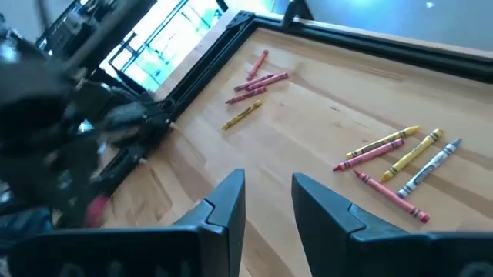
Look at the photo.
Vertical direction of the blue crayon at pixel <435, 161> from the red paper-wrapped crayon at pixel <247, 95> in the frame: down
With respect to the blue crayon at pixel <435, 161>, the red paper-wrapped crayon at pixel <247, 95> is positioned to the left in the frame.
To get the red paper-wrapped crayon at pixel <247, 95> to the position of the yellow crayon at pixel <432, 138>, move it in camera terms 0.217 m right, 0.085 m down and 0.211 m back.
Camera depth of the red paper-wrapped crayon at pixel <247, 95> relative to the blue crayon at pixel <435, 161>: farther.
